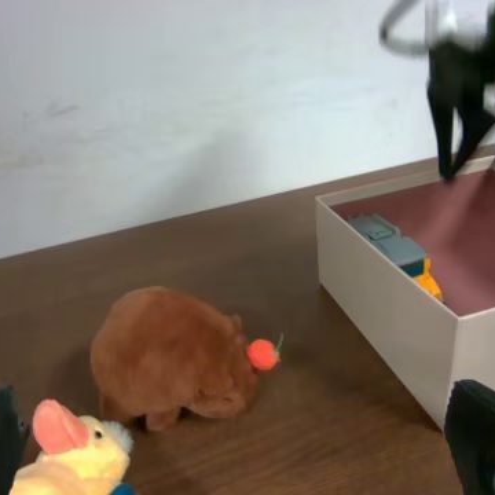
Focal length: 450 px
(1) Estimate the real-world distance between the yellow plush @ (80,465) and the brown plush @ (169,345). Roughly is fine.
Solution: About 0.08m apart.
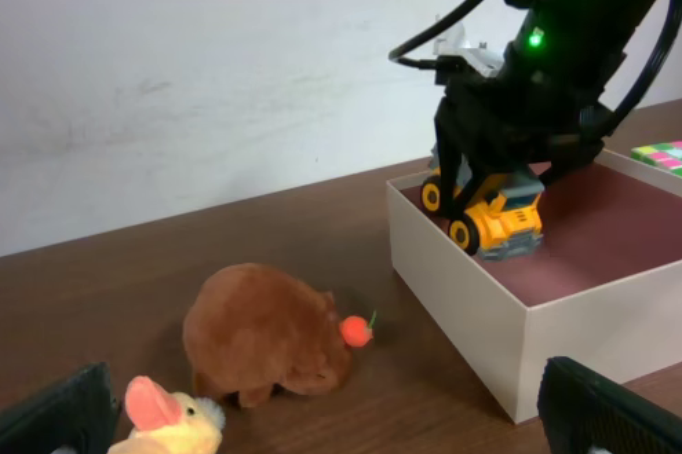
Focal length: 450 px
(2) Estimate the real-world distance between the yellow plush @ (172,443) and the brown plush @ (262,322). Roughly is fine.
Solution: About 0.08m apart.
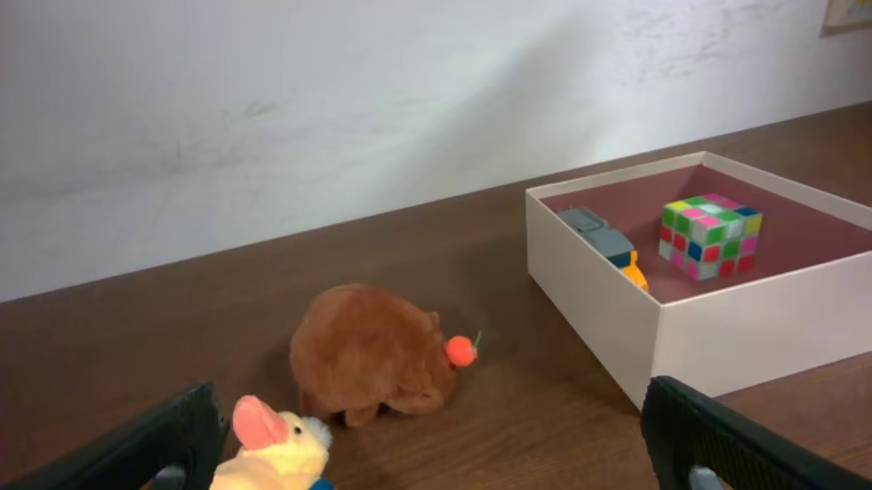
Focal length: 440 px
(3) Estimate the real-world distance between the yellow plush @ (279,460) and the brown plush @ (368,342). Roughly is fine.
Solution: About 0.08m apart.
